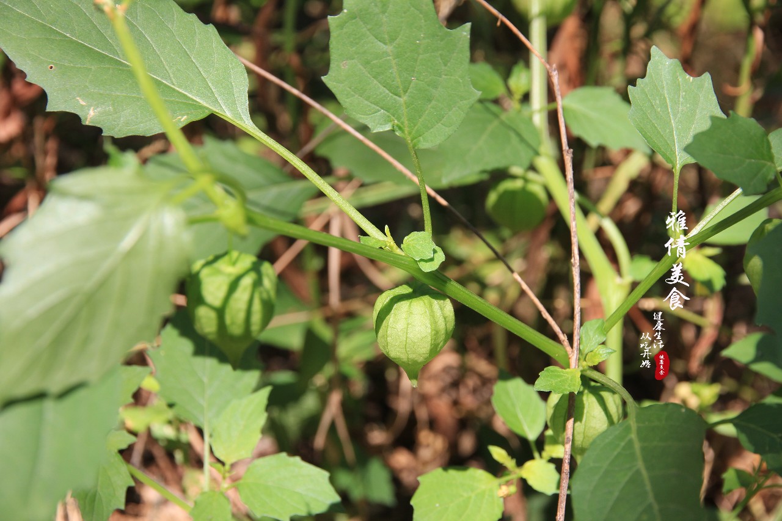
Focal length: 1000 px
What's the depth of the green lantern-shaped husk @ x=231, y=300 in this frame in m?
0.248 meters.
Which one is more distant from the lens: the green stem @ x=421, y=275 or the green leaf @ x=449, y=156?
The green leaf.
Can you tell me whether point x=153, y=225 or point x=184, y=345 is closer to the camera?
Point x=153, y=225.
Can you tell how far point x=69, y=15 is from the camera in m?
0.271 meters.
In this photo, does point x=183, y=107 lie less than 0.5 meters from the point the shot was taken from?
Yep.
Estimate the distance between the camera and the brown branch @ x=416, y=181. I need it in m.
0.286 meters.
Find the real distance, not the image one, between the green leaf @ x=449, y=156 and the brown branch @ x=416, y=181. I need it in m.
0.028 meters.
